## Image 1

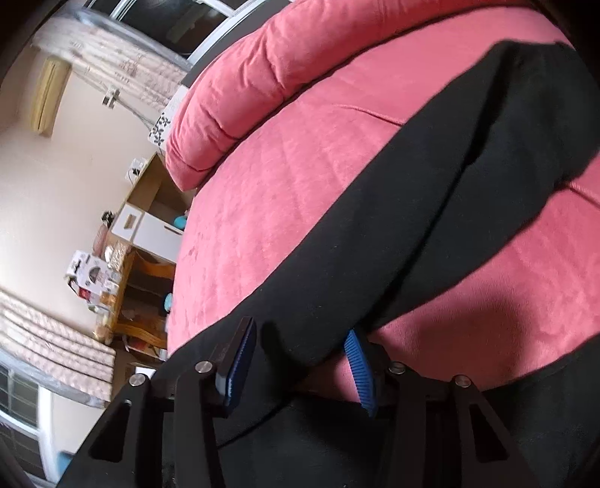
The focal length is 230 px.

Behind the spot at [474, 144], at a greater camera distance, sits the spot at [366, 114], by one hundred fifteen millimetres.
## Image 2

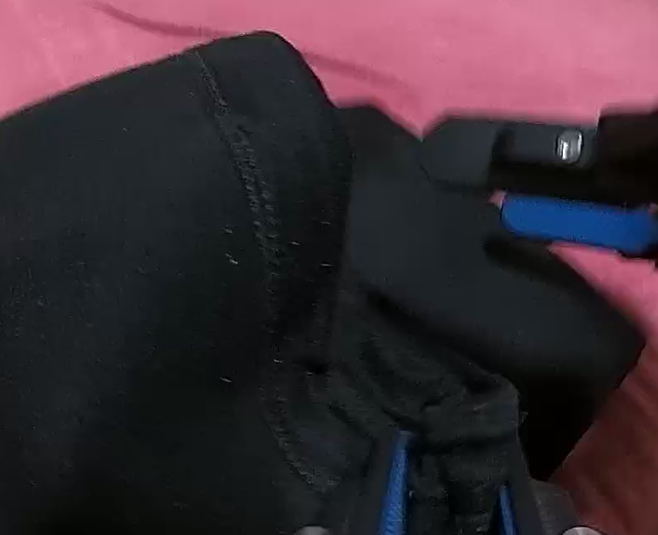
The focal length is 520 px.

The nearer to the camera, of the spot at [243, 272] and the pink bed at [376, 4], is the spot at [243, 272].
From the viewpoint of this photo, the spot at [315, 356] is one hundred thirty-five millimetres away.
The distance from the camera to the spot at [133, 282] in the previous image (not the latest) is one thousand three hundred twenty-eight millimetres.
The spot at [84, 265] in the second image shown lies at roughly one hundred two millimetres from the camera.
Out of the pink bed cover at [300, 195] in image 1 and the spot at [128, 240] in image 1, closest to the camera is the pink bed cover at [300, 195] in image 1.
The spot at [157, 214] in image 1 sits one thousand seven hundred eighty millimetres from the camera.
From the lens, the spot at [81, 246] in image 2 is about one hundred two millimetres away.
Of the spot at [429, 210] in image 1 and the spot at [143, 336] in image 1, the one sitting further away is the spot at [143, 336] in image 1.
